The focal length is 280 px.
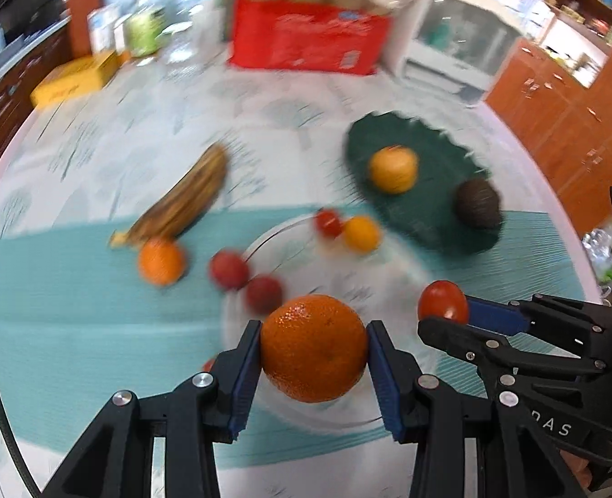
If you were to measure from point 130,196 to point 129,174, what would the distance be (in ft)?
0.121

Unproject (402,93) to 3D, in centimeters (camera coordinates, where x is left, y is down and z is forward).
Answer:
(-19.7, -32.3, 48.7)

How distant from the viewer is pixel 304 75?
44.4 cm

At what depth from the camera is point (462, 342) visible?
113 mm

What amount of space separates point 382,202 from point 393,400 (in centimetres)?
23.5

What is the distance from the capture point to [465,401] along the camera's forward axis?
64 mm

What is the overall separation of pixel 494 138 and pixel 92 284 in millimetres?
754

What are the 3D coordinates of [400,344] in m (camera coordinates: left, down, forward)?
(-0.085, 0.086, 0.231)

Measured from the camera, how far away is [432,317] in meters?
0.140

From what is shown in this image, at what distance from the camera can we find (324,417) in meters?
0.190

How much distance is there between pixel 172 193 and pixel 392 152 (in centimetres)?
22.7

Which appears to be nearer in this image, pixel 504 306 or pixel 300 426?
pixel 504 306

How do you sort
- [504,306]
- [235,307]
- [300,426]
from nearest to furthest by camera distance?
[504,306] < [300,426] < [235,307]

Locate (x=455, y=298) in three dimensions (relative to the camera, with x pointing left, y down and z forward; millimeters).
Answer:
(-87, 29, 145)

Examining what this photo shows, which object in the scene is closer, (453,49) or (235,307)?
(235,307)

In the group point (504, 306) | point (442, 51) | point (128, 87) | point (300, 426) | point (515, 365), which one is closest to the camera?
point (515, 365)

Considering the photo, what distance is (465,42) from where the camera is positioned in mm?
397

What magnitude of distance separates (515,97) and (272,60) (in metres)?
2.062

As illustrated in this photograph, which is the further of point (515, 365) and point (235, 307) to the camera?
point (235, 307)

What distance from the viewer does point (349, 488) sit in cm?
16.0

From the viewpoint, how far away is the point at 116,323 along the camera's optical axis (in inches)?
7.56

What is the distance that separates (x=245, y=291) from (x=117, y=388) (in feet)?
0.457

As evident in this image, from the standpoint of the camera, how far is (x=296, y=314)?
0.341 ft
